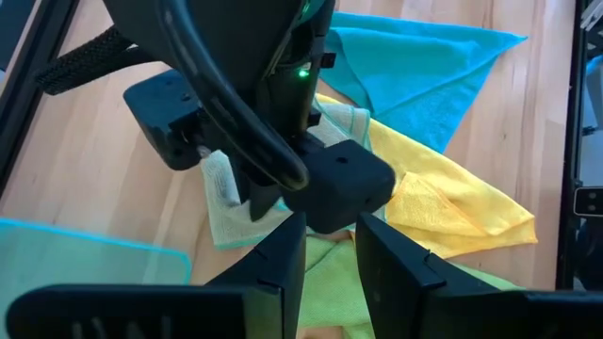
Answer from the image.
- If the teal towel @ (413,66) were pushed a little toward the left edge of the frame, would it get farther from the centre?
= no
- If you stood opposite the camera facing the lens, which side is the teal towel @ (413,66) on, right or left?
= left
